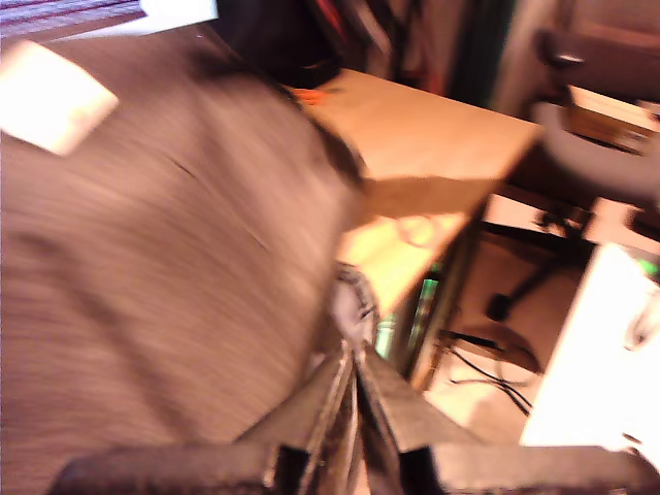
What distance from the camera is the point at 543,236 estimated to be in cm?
162.1

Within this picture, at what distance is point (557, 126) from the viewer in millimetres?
1166

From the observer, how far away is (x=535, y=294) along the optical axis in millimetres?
1552

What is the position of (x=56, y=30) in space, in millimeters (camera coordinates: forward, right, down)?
(537, -323, -256)

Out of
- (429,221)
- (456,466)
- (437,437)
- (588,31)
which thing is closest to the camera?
(456,466)

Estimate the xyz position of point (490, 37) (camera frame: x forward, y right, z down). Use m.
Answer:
(1.489, 0.486, -0.684)

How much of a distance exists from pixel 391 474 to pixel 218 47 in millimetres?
269

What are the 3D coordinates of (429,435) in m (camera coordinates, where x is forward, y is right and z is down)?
(0.081, 0.016, 0.031)

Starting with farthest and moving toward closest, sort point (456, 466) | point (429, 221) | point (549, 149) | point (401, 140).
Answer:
point (549, 149), point (401, 140), point (429, 221), point (456, 466)

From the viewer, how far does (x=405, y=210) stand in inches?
22.18

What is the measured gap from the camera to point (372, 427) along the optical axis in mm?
100

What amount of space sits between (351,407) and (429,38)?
1561mm

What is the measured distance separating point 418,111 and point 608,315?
45.4 cm

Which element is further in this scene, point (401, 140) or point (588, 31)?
point (588, 31)

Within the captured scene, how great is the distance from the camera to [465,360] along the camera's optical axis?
1.33 meters

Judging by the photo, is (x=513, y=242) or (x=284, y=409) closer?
(x=284, y=409)

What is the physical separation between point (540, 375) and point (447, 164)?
0.91m

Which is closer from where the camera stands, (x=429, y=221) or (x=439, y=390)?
(x=429, y=221)

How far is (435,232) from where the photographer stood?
1.760ft

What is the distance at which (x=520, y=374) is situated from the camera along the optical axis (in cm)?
130.5

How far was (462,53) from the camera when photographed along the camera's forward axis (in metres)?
1.52

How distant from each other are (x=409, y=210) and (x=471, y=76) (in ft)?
3.98

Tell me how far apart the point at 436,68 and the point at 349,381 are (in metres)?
1.61
